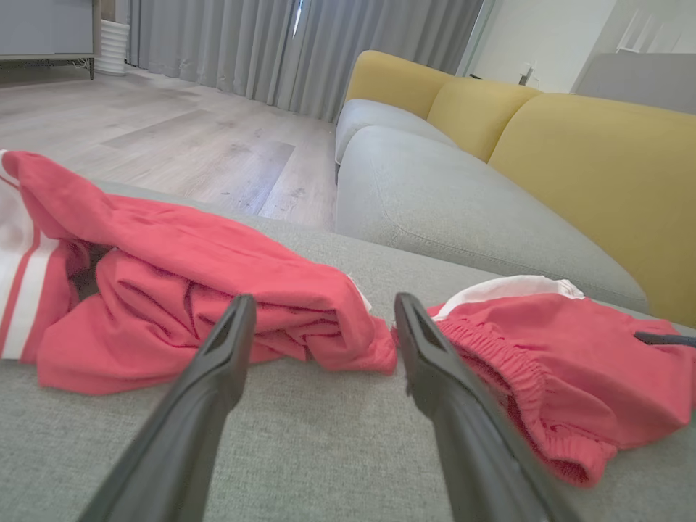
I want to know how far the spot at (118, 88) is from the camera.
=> roughly 2.28 metres
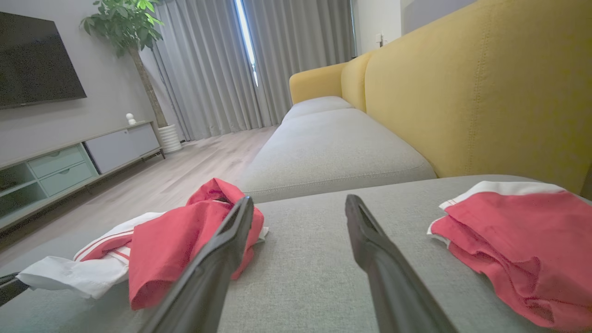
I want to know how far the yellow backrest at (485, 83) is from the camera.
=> roughly 0.43 metres
